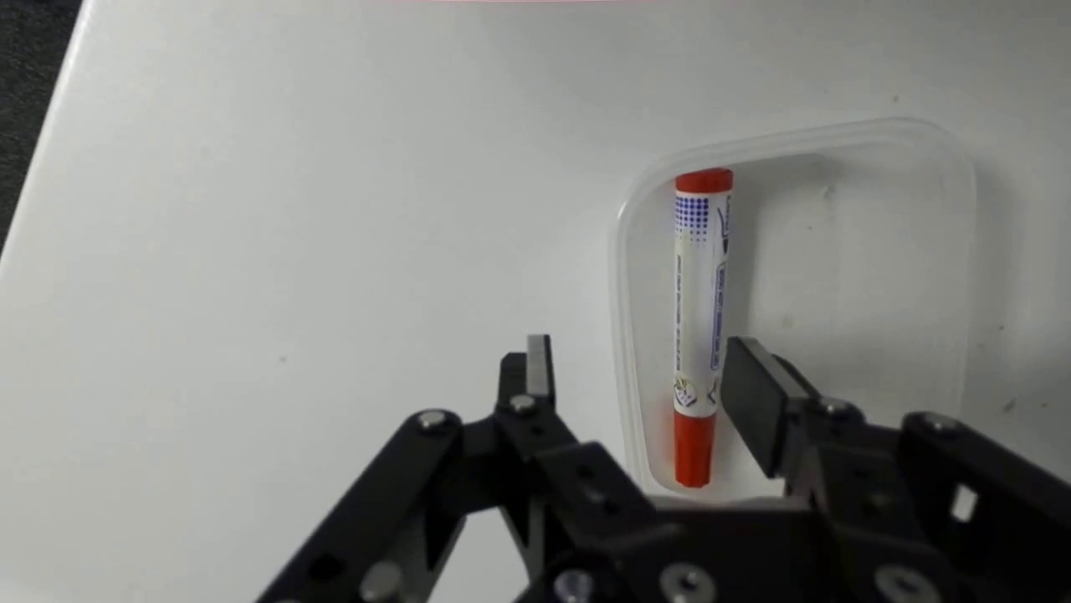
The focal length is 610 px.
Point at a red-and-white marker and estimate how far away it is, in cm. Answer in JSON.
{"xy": [700, 310], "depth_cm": 23.2}
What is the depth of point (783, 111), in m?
0.221
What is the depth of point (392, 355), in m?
0.245
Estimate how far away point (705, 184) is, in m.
0.218
